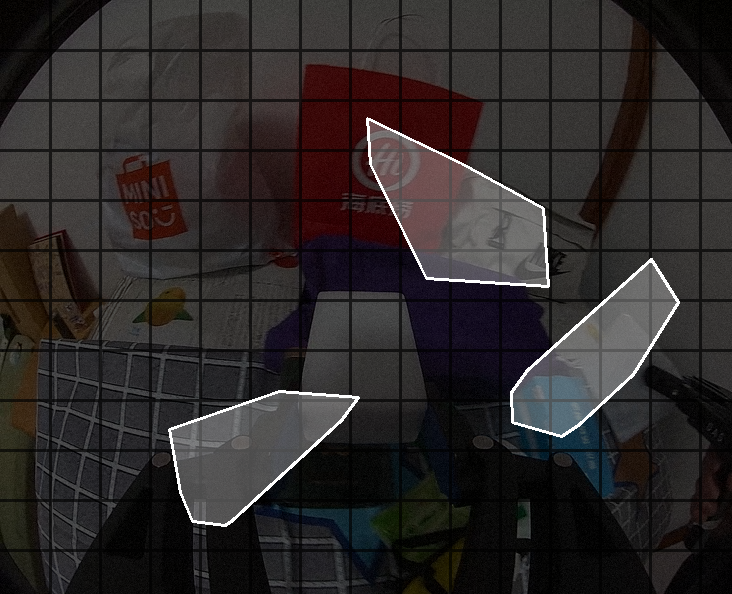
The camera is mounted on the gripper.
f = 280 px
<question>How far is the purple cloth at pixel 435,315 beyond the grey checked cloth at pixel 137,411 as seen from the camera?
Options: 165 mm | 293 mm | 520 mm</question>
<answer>165 mm</answer>
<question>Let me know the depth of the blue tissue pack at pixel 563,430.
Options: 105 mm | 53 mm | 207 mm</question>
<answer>207 mm</answer>
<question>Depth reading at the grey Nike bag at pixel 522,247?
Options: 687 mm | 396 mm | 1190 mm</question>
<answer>396 mm</answer>
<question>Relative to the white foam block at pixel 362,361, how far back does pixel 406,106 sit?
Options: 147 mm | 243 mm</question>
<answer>147 mm</answer>
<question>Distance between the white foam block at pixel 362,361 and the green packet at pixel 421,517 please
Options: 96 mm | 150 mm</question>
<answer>150 mm</answer>
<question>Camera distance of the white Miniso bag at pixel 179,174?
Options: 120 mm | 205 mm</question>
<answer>205 mm</answer>
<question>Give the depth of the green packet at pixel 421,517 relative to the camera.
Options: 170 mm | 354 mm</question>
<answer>170 mm</answer>
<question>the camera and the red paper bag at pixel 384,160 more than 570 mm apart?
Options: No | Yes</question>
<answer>No</answer>
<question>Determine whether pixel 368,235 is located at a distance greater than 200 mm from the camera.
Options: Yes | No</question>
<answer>Yes</answer>
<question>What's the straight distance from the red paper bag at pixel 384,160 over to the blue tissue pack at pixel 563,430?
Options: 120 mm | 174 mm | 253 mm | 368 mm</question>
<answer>368 mm</answer>
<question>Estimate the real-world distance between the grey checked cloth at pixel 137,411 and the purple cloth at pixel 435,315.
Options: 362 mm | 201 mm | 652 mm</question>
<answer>362 mm</answer>
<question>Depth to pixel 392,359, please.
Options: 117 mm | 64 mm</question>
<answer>117 mm</answer>
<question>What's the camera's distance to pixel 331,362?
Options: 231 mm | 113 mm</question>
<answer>113 mm</answer>
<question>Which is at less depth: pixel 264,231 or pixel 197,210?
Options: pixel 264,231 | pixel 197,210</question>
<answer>pixel 197,210</answer>
